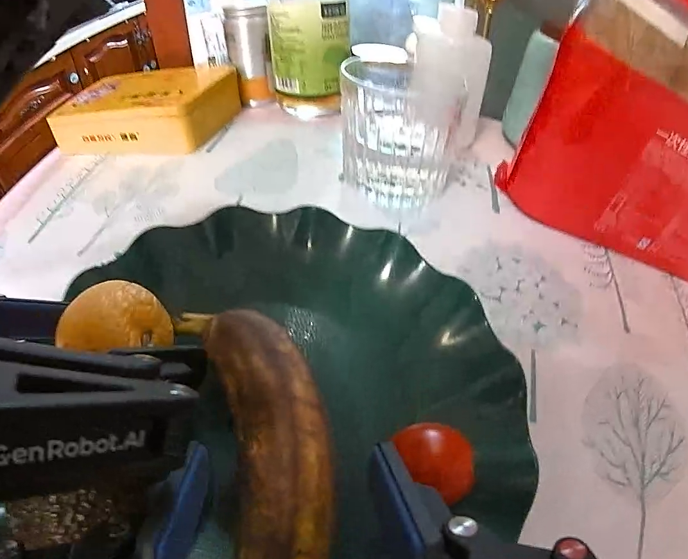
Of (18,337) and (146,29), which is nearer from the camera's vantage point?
(18,337)

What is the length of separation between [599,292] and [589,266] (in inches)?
0.94

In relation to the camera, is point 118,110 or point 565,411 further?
point 118,110

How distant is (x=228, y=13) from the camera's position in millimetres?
305

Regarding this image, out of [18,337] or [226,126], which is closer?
[18,337]

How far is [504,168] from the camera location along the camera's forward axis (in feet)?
0.99

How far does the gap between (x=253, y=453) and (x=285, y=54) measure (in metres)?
0.32

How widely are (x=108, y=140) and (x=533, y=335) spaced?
37.7 centimetres

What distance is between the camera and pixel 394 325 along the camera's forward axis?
0.19 metres

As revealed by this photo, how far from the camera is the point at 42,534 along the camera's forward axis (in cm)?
7.1

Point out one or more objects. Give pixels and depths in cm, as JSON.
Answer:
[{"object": "rough dark fruit", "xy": [65, 516], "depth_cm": 7.7}]

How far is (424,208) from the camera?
269 millimetres

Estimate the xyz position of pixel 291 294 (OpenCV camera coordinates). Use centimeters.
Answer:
(-2.7, 0.7, 20.0)

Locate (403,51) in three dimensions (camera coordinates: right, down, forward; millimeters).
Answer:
(63, -219, 327)

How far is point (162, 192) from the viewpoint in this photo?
0.27 metres

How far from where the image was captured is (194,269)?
199 millimetres

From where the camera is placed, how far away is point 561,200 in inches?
9.85
